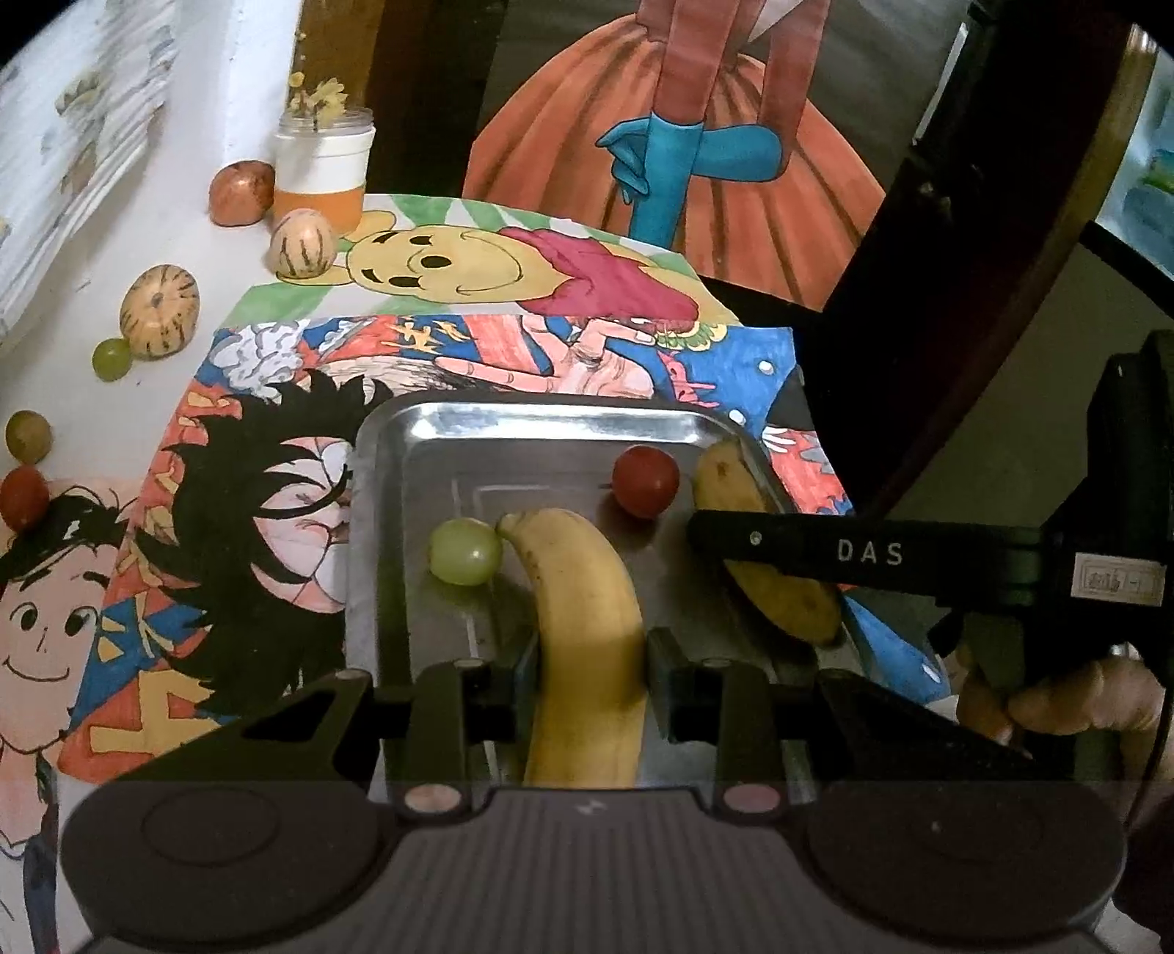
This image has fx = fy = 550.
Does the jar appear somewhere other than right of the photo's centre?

yes

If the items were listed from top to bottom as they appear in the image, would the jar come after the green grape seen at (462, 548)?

no

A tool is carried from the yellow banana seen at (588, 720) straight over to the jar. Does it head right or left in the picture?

left

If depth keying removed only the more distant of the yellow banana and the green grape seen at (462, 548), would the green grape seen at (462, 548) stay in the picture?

no

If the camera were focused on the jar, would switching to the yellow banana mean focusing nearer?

yes

